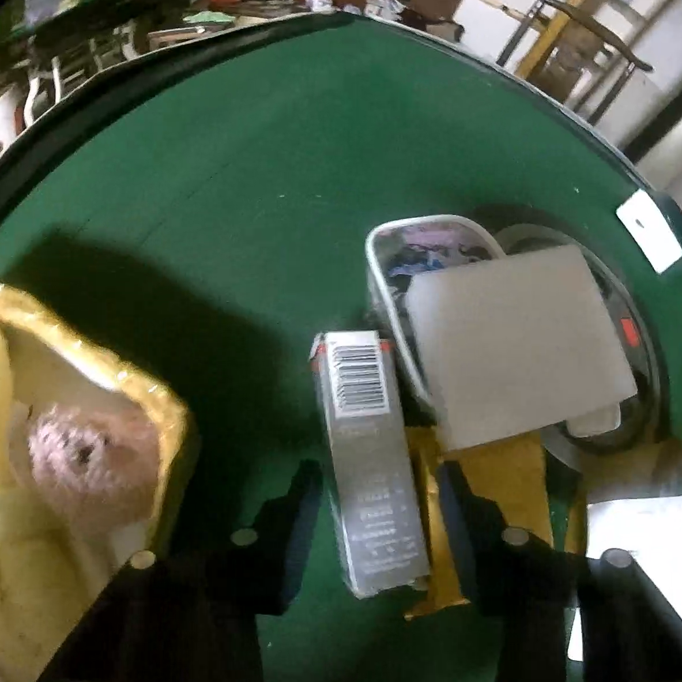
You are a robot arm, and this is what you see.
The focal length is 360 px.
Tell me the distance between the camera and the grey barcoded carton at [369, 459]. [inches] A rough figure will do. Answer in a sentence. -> The grey barcoded carton at [369, 459] has a depth from the camera of 4 inches.
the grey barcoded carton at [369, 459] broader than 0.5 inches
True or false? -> true
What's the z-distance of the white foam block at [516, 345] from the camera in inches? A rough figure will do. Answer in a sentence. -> As far as I can tell, the white foam block at [516, 345] is 5 inches from the camera.
